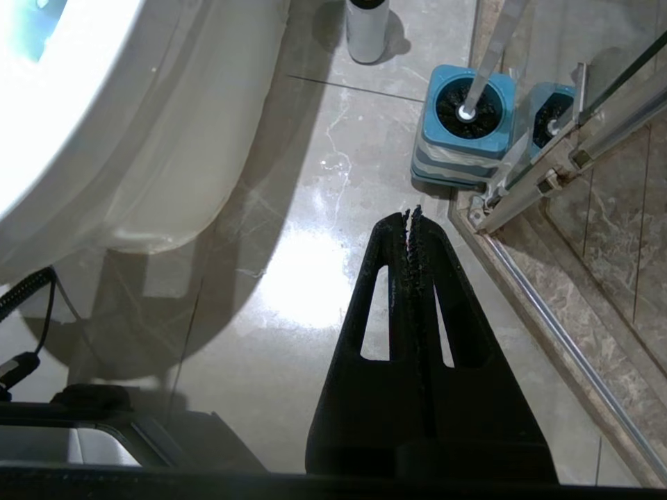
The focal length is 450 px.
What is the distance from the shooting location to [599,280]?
60.6 cm

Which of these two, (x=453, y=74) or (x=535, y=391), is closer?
(x=453, y=74)

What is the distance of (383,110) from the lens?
27.41 inches

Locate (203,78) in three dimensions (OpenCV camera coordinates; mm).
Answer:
(-138, -182, 484)

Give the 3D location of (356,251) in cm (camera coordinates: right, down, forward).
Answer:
(3.3, 0.2, 65.6)

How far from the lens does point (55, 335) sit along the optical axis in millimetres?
656

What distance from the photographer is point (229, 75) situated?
577mm

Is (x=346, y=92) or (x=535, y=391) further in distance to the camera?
(x=346, y=92)

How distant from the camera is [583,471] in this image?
584 millimetres

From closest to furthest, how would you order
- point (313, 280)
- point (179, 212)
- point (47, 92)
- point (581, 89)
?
1. point (47, 92)
2. point (581, 89)
3. point (179, 212)
4. point (313, 280)

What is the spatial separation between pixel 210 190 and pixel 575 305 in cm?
51.6

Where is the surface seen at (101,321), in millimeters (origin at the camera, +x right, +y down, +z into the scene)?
(-328, 101, 654)

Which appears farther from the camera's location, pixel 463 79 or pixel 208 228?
pixel 208 228

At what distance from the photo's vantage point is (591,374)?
0.567 meters

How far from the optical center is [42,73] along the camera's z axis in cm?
28.3

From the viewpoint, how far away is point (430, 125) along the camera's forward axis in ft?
1.674

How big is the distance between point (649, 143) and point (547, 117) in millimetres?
373

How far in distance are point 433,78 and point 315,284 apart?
0.316 meters

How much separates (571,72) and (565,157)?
6.8 centimetres

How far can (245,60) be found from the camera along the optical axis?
0.617 meters

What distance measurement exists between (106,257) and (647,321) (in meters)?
0.775

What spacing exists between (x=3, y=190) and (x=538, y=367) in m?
0.620

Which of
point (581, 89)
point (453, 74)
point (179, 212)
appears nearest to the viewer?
point (581, 89)
